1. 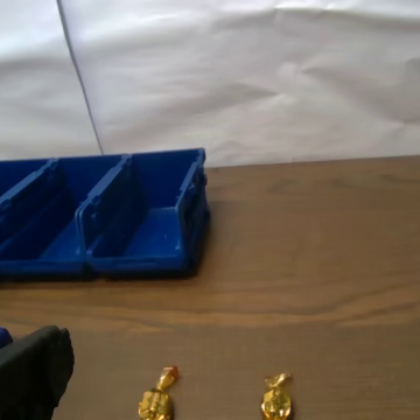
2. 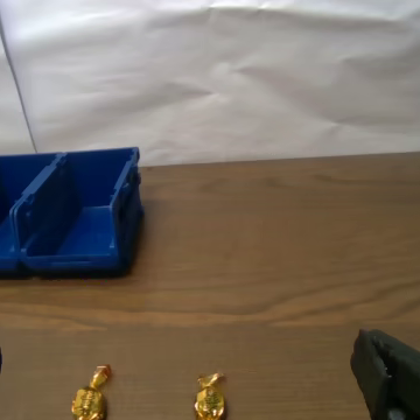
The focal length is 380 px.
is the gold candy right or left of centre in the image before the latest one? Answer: right
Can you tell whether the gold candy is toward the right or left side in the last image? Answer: left
